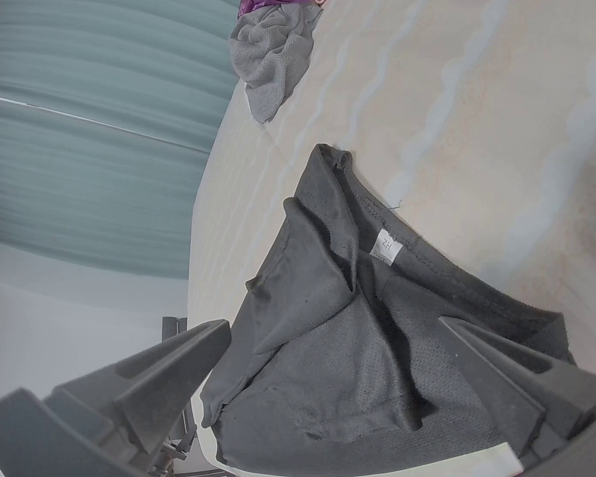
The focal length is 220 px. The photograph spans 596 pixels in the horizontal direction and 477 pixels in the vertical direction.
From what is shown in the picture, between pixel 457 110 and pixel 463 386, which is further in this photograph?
pixel 457 110

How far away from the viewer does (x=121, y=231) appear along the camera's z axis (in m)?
1.859

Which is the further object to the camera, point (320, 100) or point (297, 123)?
point (297, 123)

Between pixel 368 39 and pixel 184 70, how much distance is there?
5.014 ft

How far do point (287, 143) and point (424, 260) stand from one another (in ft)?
0.764

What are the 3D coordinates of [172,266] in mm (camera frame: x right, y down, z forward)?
(-1398, 333, 2367)

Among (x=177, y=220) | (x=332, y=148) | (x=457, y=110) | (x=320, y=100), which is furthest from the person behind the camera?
(x=177, y=220)

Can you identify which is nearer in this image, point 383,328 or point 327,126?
point 383,328

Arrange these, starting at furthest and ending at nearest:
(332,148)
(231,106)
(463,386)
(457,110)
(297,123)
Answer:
(231,106) > (297,123) > (332,148) > (457,110) > (463,386)

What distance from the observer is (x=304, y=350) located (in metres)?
0.169

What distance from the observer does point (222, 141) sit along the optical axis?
89.7cm

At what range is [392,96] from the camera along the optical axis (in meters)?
0.134

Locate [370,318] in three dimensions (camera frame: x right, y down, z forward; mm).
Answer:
(38, 44, 116)

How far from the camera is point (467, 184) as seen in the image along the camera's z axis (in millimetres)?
90

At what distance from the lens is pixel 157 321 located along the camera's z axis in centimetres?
215.9

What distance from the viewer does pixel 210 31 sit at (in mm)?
996

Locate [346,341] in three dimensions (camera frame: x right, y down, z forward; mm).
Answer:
(28, 64, 131)

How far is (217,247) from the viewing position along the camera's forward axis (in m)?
0.546

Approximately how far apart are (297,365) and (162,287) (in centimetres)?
269.5

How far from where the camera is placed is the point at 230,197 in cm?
51.3

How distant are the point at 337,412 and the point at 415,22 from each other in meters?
0.292

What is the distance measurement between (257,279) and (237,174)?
317 millimetres

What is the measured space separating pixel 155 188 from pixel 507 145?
6.828 ft
